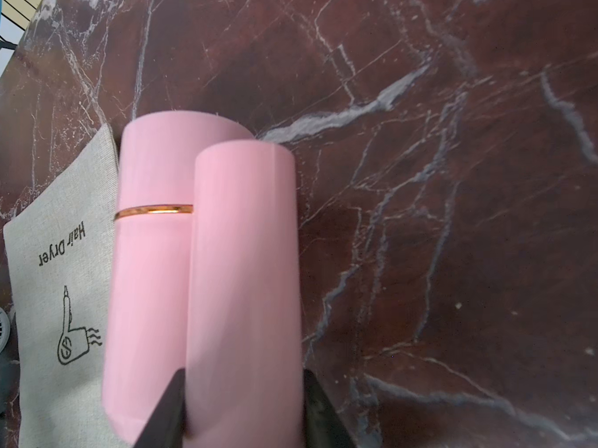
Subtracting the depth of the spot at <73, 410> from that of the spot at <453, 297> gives -10cm.
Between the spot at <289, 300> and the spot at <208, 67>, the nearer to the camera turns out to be the spot at <289, 300>.
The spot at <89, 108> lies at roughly 24cm from the camera.
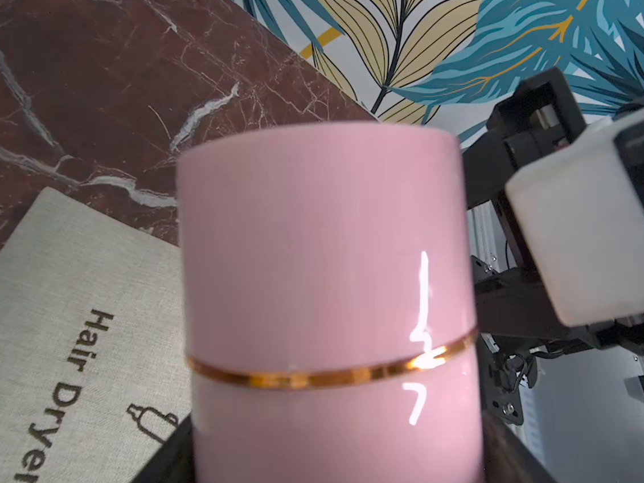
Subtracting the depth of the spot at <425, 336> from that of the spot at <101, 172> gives 23cm.
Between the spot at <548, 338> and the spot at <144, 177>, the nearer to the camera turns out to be the spot at <548, 338>.
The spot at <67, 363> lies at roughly 24cm from the camera.
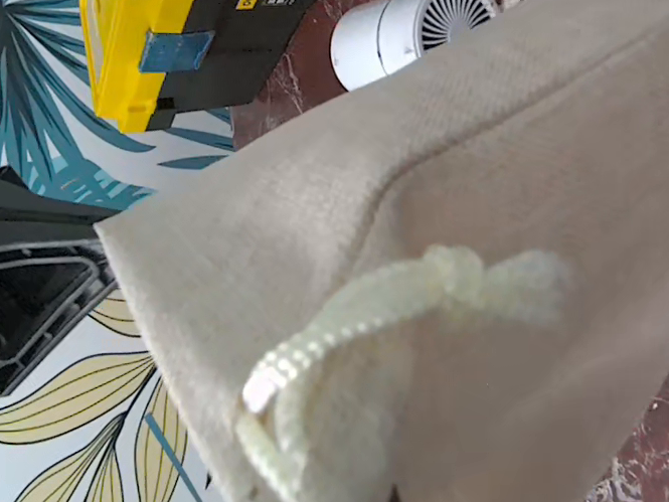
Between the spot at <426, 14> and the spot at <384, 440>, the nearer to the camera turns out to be the spot at <384, 440>.
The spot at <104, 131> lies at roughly 87cm from the camera.
